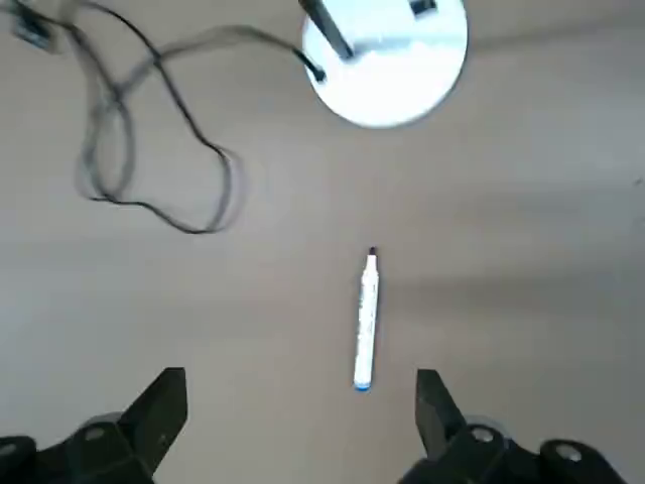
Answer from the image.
The side-to-side move that centers the gripper on the marker is 4 cm to the right.
Moving straight along its axis, the tool tip reaches the level of the marker after 21 cm.
